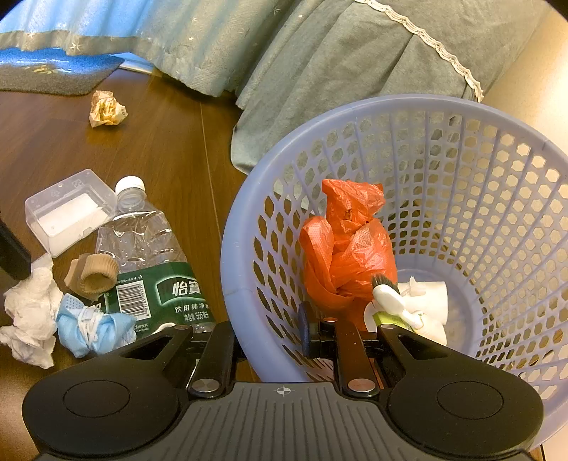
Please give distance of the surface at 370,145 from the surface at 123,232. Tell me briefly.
Around 9.0 inches.
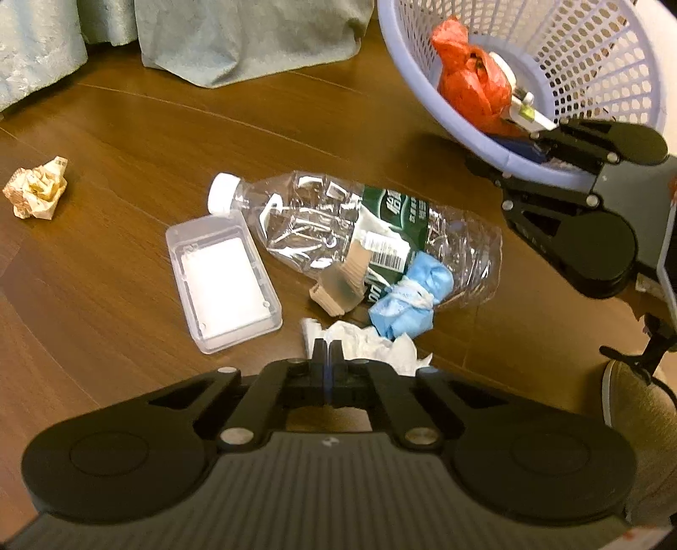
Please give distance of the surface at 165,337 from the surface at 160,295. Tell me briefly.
Around 1.2 inches.
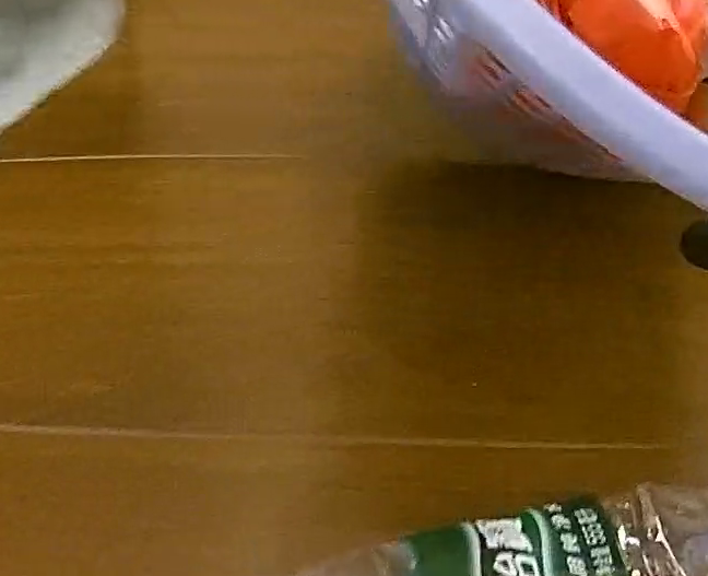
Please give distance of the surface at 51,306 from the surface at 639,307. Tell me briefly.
Around 8.3 inches.
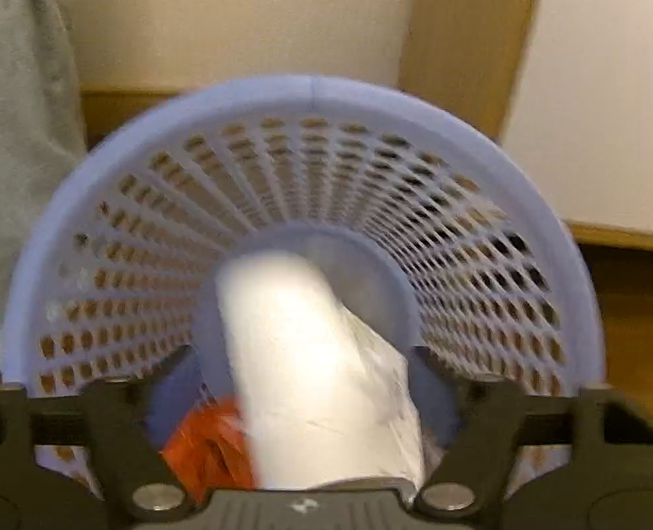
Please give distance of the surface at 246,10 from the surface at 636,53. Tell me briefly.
Around 17.0 inches.
